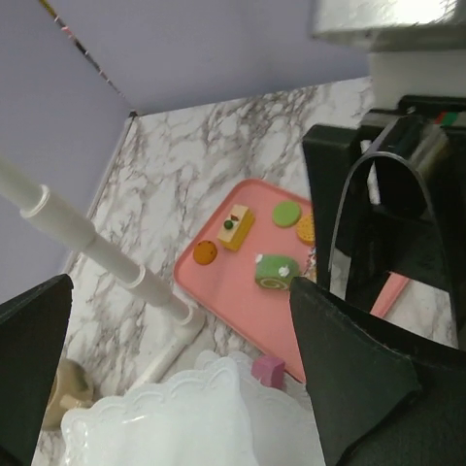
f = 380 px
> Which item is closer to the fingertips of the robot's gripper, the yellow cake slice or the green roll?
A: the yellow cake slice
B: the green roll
B
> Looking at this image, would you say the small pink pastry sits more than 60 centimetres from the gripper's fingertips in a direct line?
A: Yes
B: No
B
